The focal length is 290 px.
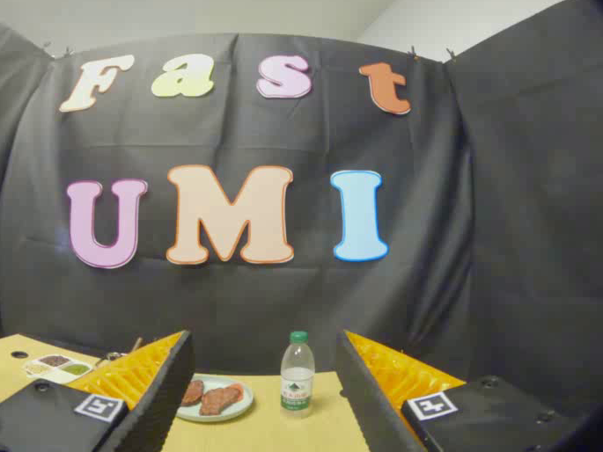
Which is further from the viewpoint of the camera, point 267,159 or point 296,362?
point 267,159

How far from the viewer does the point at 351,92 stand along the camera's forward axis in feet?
2.872

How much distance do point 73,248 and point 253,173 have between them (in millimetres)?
628

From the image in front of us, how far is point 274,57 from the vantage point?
0.844 meters

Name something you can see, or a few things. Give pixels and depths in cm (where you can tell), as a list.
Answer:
- white plate (237, 410): 44.0 cm
- upright clear bottle (297, 375)

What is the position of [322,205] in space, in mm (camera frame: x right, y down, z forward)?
(62, -68, 833)

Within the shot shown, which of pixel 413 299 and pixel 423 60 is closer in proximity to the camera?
pixel 413 299

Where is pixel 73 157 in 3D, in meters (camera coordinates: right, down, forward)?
(-0.731, -0.257, 0.698)

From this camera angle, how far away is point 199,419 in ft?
1.288

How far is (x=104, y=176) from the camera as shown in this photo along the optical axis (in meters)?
0.721

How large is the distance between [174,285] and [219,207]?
285mm

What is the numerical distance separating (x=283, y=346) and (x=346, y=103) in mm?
900

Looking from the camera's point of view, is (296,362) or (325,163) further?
(325,163)

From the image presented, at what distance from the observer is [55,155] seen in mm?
679

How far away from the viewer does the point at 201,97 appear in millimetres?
797

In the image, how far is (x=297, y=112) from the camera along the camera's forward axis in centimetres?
83.9

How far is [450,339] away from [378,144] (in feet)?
2.577

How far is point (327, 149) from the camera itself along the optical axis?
2.777 feet
